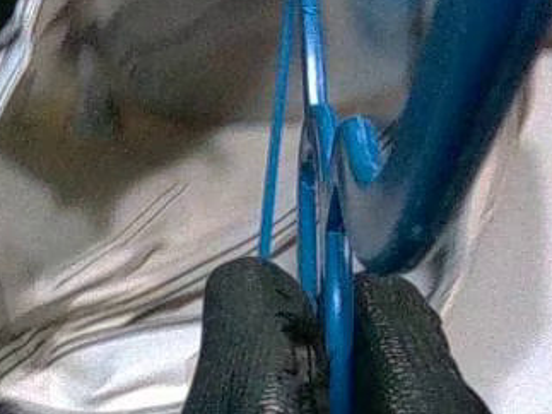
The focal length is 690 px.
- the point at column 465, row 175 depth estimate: 6.3 cm
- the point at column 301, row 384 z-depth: 6.5 cm
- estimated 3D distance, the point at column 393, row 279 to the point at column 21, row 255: 29.7 cm
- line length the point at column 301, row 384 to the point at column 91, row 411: 26.4 cm
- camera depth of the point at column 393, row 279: 8.6 cm
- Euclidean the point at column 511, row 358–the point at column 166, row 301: 17.0 cm
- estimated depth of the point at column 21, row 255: 34.5 cm
